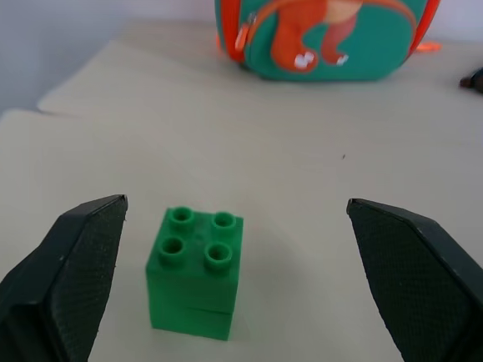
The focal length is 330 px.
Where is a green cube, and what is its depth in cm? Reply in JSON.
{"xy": [195, 273], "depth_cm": 10.9}
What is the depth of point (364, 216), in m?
0.092
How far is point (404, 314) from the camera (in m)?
0.073
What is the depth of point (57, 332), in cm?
6.0
